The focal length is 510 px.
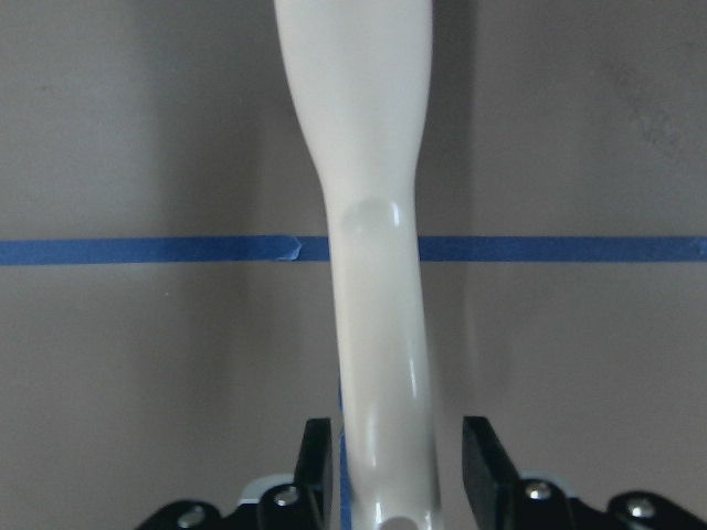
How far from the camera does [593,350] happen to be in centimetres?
20.6

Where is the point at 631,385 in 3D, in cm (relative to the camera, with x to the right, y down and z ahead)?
(11.3, 4.9, 21.0)

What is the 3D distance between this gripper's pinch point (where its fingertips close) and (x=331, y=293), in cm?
6.6

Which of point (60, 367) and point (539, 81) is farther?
point (60, 367)

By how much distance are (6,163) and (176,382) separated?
0.345 ft

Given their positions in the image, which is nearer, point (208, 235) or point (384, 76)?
point (384, 76)

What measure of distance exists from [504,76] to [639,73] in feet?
0.150

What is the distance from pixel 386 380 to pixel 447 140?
0.093 metres

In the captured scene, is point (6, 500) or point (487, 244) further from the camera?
point (6, 500)

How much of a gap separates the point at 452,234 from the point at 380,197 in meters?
0.069

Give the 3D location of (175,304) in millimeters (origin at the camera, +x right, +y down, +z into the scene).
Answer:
(-72, 15, 204)

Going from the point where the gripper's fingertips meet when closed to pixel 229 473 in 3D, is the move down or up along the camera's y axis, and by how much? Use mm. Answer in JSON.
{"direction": "down", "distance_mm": 34}

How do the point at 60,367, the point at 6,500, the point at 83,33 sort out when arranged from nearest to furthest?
1. the point at 83,33
2. the point at 60,367
3. the point at 6,500

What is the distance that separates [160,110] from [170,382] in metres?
0.109

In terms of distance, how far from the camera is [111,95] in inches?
7.09

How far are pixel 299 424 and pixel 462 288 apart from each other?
3.56 inches

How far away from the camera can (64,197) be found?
19.2cm

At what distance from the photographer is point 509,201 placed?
18.8 cm

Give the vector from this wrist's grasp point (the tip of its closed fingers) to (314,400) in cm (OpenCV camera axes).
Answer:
(-3.0, -0.1, 5.5)

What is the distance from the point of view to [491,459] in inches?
5.07

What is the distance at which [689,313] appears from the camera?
0.200 meters

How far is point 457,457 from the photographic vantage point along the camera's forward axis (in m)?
0.223

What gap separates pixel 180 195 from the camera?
0.190 meters

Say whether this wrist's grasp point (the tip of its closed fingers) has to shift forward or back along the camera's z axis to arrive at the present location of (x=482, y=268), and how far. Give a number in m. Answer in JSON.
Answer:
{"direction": "forward", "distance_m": 0.036}

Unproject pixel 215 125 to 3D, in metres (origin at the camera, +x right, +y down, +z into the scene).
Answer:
(-0.050, -0.050, 0.182)

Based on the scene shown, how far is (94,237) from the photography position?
0.644ft

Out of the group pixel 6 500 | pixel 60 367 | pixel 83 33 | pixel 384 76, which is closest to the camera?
pixel 384 76
